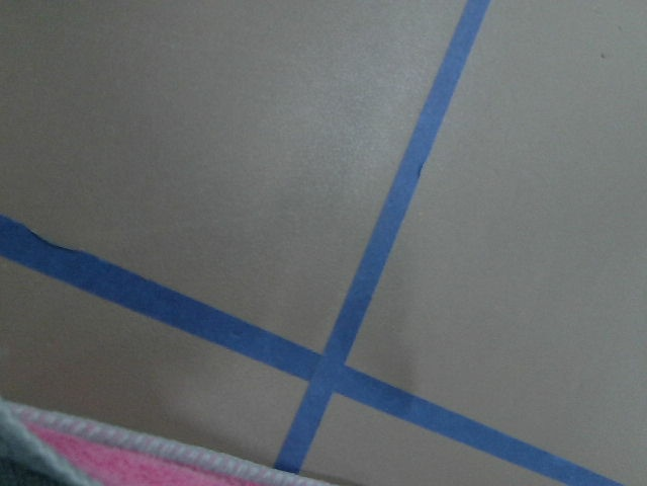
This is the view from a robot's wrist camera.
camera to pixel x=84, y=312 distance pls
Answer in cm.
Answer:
13.6 cm
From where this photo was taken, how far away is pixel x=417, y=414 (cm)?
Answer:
18.2 cm
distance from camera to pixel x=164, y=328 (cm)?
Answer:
14.5 cm
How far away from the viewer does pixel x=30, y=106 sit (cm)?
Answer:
13.1 cm
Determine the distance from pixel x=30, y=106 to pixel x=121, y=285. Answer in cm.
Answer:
5.6 cm
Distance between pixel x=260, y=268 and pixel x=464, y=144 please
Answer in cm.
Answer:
9.9 cm
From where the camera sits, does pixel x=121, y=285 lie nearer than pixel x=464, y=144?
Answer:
Yep
